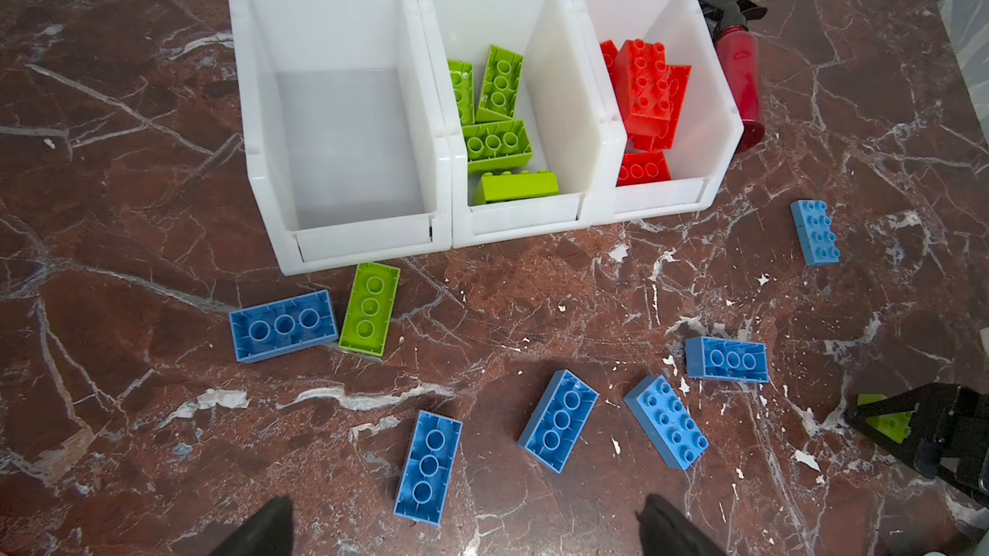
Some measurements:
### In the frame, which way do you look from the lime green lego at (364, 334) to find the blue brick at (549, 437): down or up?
down

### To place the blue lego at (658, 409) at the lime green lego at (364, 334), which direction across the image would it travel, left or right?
left

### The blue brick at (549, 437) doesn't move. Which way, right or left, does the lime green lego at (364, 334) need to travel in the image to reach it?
right

